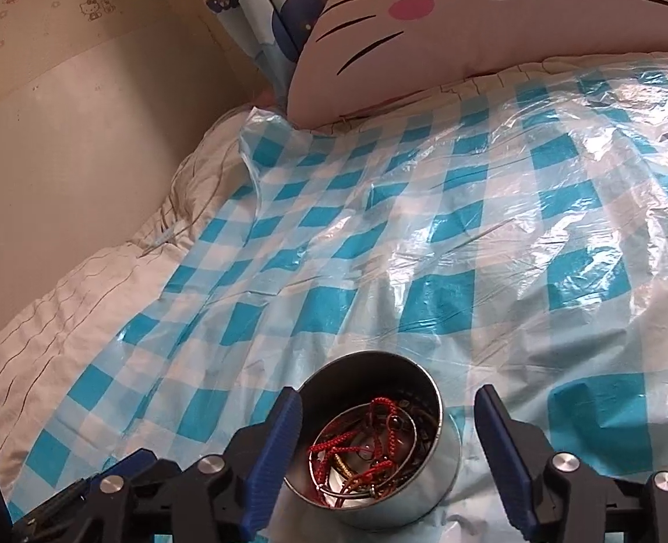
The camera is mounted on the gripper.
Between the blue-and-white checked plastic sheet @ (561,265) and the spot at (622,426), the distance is 124 mm.
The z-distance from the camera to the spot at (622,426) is 114 mm.
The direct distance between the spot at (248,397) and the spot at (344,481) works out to 133 mm.
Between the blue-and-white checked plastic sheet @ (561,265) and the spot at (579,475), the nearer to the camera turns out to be the spot at (579,475).
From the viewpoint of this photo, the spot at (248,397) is 282 mm away.
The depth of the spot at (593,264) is 191 mm.
